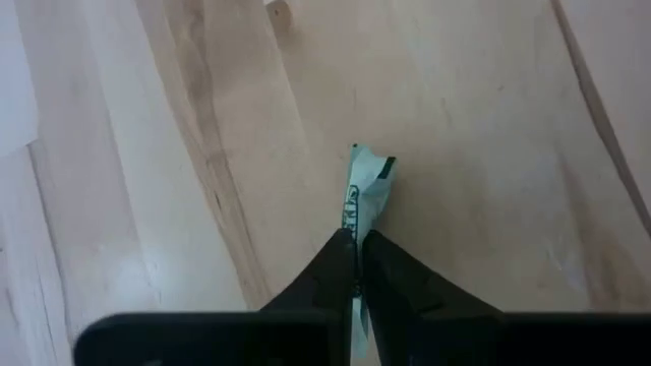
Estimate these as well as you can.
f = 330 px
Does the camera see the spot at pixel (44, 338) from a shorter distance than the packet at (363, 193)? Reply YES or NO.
NO
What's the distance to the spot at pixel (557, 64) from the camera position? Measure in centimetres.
about 9.4 centimetres
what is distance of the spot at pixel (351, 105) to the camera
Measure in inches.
about 4.5 inches
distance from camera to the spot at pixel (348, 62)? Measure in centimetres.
about 11.4 centimetres
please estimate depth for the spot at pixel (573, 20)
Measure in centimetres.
about 9.3 centimetres
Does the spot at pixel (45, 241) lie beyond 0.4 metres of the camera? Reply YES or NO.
NO
